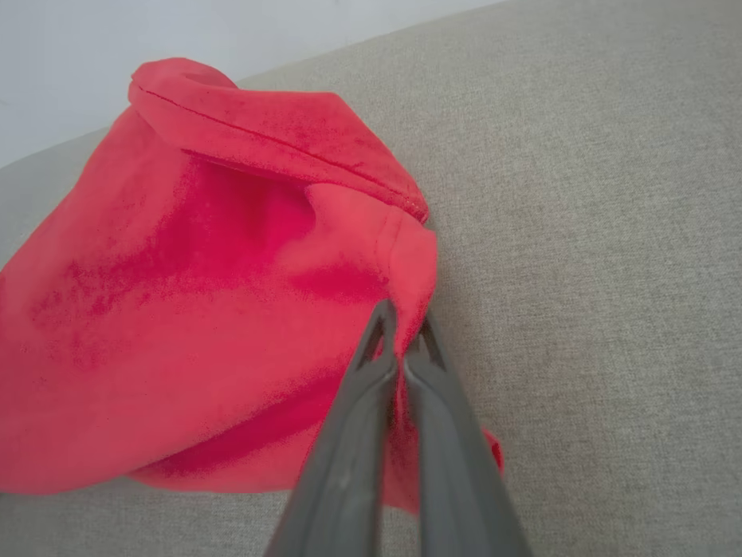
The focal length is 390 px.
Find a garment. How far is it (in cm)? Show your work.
Position in the image: (184, 302)
Endpoints: (167, 489), (175, 58)
Size in the image = sqrt((175 - 167)^2 + (489 - 58)^2) = 431 px
True size: about 21.2 cm
Distance from the camera = focal length * true size / size in the image = 390 * 21.2 / 431 = 19.2 cm
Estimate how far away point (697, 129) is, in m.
0.20
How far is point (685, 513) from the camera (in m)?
0.12
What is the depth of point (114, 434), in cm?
17.2
